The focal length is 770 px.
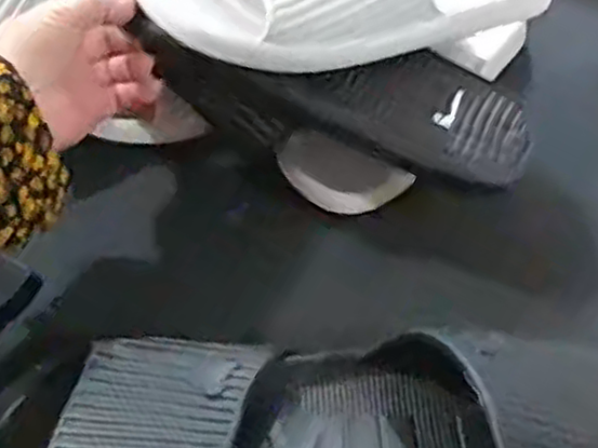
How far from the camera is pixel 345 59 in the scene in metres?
0.437

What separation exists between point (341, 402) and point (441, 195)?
183 mm

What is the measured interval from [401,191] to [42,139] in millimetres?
227

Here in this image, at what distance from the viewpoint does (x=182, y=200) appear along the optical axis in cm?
49.5

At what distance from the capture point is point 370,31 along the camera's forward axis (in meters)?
0.432

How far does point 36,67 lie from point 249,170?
0.164 metres

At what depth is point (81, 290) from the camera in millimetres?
452

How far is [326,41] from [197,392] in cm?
20.1

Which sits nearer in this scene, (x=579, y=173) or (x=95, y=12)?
(x=95, y=12)

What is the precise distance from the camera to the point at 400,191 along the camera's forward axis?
49.3cm

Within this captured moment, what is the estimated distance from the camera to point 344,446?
352mm

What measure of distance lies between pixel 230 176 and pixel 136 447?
20.8cm

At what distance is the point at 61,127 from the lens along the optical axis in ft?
1.302

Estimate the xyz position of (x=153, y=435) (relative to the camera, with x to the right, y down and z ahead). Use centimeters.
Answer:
(-6.1, 8.7, 33.6)

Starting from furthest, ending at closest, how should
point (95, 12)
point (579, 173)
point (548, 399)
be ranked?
point (579, 173) → point (95, 12) → point (548, 399)

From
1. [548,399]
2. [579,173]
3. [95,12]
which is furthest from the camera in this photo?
[579,173]

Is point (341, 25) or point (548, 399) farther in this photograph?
point (341, 25)

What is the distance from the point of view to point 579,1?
0.650m

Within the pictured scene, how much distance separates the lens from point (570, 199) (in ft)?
1.667

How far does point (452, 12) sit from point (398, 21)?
0.137ft

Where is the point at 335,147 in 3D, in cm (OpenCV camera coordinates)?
(2.4, -5.1, 49.6)

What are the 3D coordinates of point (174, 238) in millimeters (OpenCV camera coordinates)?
(-77, 7, 480)
